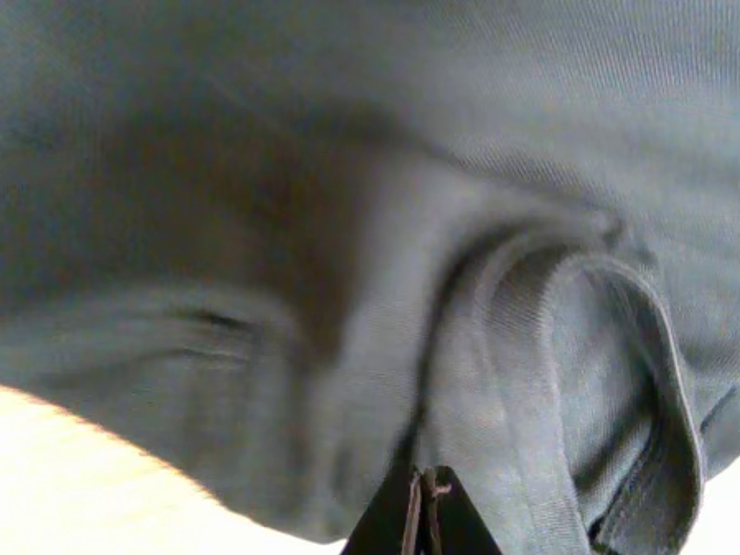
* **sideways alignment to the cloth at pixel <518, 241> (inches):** 0.9 to the right
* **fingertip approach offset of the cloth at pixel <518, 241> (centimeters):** 5.5
